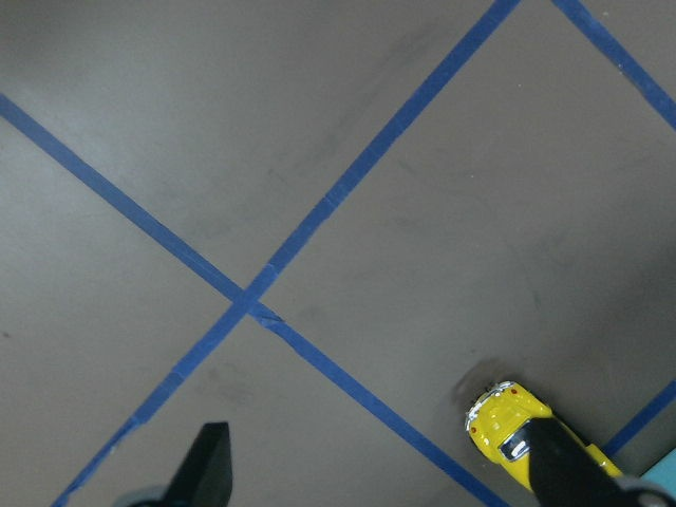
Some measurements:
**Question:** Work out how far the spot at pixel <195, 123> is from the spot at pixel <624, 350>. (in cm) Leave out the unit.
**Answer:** 28.6

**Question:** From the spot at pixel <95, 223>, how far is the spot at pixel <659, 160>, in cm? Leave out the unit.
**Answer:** 32.2

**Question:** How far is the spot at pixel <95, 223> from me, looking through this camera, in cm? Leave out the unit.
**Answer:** 27.9

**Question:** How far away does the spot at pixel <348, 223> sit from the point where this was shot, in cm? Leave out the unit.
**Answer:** 28.0

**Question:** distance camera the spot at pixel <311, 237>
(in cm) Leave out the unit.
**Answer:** 28.1

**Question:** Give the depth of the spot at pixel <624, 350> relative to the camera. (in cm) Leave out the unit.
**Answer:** 29.7

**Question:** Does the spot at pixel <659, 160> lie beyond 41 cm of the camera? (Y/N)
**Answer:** N

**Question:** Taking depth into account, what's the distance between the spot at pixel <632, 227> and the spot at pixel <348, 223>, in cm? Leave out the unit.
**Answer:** 16.4

